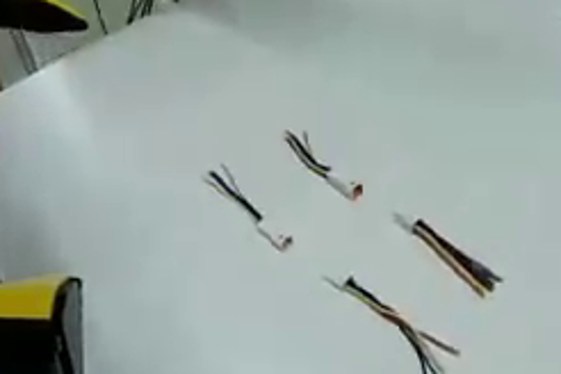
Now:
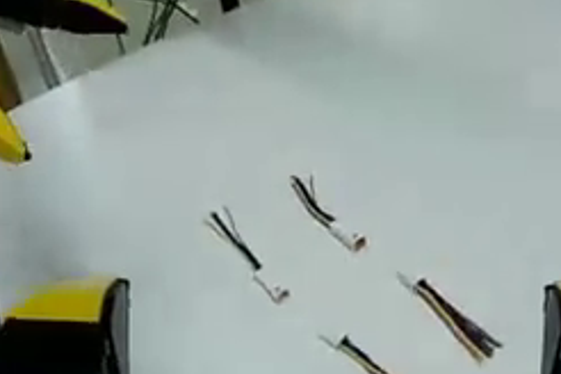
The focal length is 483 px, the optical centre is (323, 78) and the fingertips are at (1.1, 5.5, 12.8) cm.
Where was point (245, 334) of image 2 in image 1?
[250, 281]
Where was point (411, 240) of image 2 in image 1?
[406, 185]
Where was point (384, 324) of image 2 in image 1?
[385, 264]
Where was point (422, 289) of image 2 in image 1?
[420, 229]
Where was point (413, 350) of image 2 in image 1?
[415, 286]
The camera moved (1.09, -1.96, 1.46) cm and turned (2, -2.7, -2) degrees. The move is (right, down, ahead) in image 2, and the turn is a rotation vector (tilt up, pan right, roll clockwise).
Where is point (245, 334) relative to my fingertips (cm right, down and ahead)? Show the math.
Match in image 1: (250, 281)
Lens distortion: too large to triangulate
Depth by eye ≈ 25.5 cm
Right of the camera ≈ -4.7 cm
Down from the camera ≈ 15.2 cm
Offset = (right, down, depth) − fingertips = (-4.7, 15.2, 25.5) − (1.1, 5.5, 12.8) = (-5.8, 9.7, 12.7) cm
Between the fingers? no
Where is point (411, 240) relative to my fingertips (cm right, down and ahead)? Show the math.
Match in image 1: (406, 185)
Lens distortion: too large to triangulate
Depth by eye ≈ 30.5 cm
Right of the camera ≈ 5.8 cm
Down from the camera ≈ 10.8 cm
Offset = (right, down, depth) − fingertips = (5.8, 10.8, 30.5) − (1.1, 5.5, 12.8) = (4.7, 5.3, 17.7) cm
Between the fingers? no
